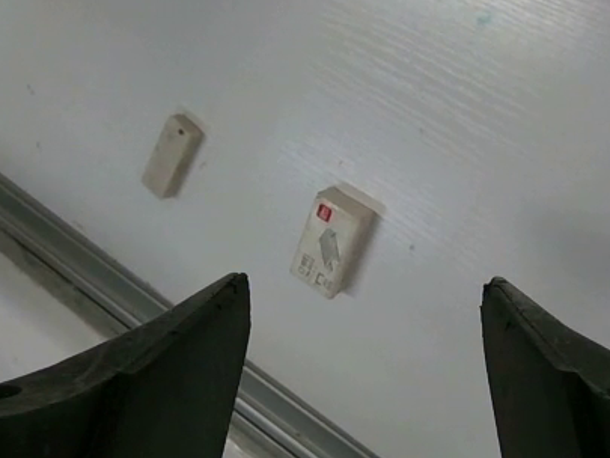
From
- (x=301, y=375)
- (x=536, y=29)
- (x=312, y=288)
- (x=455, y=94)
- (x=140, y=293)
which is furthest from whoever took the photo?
(x=140, y=293)

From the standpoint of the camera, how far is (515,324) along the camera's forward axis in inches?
4.11

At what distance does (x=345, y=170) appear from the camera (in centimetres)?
32.1

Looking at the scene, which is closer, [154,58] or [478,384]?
[478,384]

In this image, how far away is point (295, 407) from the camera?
0.394 meters

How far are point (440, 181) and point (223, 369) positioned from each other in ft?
0.627

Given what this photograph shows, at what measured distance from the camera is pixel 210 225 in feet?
1.279

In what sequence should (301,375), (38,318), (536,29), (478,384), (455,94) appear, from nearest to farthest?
(536,29) < (455,94) < (478,384) < (301,375) < (38,318)

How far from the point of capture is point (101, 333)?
0.479 meters

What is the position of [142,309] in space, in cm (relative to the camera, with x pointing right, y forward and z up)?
(-11.7, 45.4, -5.9)

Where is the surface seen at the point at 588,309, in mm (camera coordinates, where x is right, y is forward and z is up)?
(134, 267, -39)

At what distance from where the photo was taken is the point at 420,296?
0.316 m

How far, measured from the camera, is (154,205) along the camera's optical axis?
414 mm

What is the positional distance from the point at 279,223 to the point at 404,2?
0.146m

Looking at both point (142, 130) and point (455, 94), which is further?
point (142, 130)

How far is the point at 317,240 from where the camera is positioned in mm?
327

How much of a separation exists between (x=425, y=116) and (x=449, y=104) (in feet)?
0.046

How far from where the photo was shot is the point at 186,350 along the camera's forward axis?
10.7 cm

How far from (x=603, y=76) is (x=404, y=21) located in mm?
97

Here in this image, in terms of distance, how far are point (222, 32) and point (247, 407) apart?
0.249m

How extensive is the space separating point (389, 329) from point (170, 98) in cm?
19.5

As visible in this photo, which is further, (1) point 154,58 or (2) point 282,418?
(2) point 282,418

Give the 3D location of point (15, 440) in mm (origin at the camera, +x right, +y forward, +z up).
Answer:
(-28, 62, -21)
